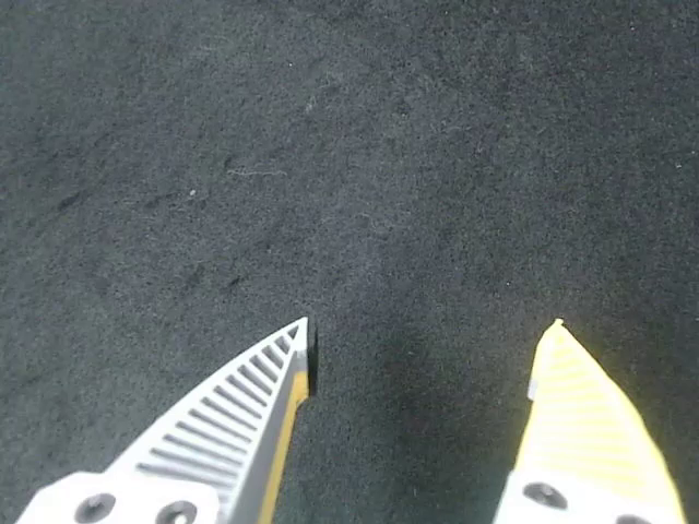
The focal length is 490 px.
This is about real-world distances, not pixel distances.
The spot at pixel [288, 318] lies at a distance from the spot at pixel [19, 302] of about 87mm.
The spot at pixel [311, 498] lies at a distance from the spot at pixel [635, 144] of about 154mm.
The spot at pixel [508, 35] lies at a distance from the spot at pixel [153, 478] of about 177mm.
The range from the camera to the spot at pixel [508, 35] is 178mm.
